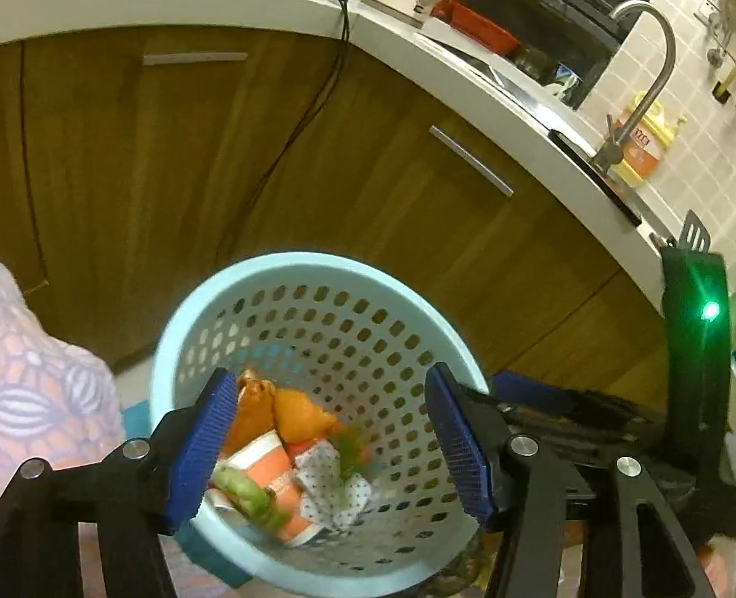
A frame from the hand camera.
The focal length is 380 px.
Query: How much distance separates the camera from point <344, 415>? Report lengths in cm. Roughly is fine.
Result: Point <344, 415> has a depth from the camera of 44 centimeters.
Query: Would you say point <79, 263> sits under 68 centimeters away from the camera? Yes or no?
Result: Yes.
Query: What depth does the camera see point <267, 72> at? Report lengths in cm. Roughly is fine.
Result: Point <267, 72> has a depth from the camera of 43 centimeters.
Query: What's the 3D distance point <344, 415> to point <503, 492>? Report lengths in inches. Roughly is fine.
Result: The distance separating point <344, 415> and point <503, 492> is roughly 15 inches.
